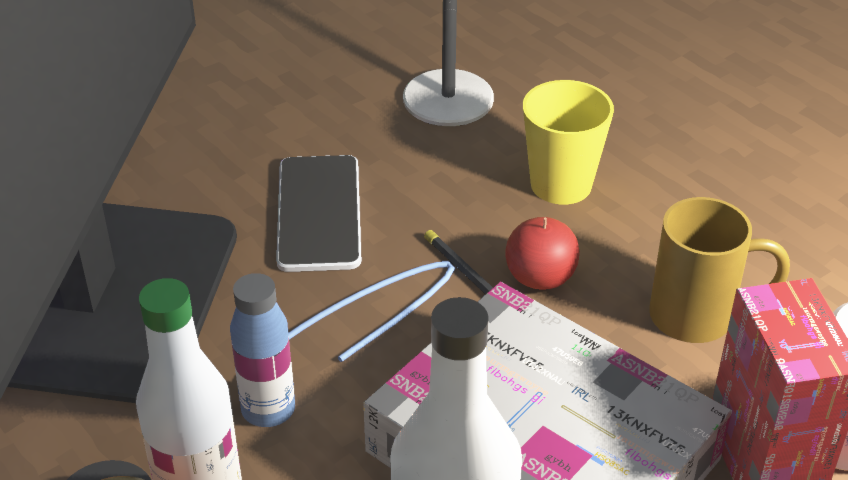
<question>please estimate depth for the pencil at x=457, y=261</question>
<answer>115.8 cm.</answer>
<question>How far off is the box at x=569, y=402 from whoever took this picture?</question>
<answer>97.6 cm.</answer>
<question>From where this photo was taken, how far away is the point at x=566, y=155?</question>
<answer>117.9 cm.</answer>
<question>What distance is there between the box at x=569, y=402 and the bottle at x=182, y=394?</question>
<answer>29.1 cm.</answer>
<question>Guess how far the bottle at x=182, y=394 is from the lens.</question>
<answer>84.1 cm.</answer>
<question>the depth at the point at x=245, y=323?</question>
<answer>96.6 cm.</answer>
